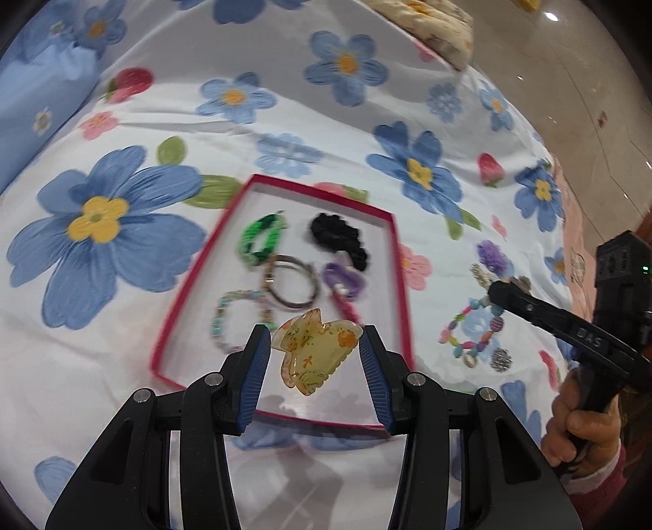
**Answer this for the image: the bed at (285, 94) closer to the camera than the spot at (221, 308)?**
no

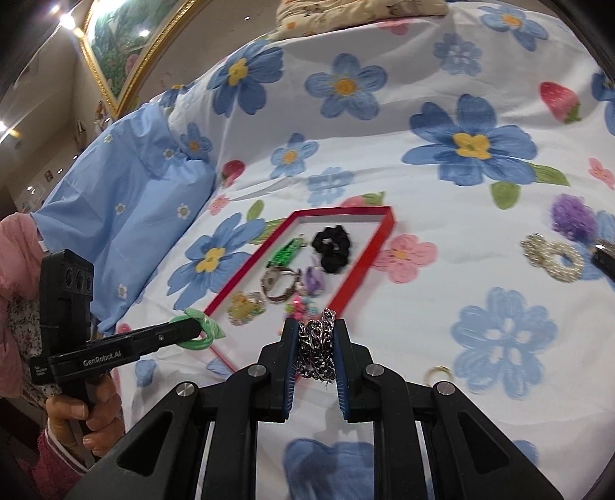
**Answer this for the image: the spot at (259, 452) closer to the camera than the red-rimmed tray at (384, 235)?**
yes

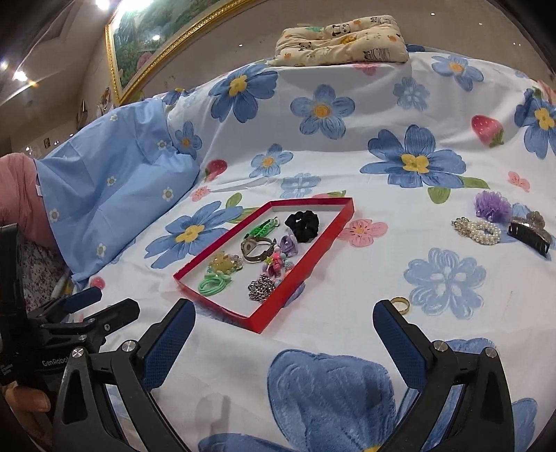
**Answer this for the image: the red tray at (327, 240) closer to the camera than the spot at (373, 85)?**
yes

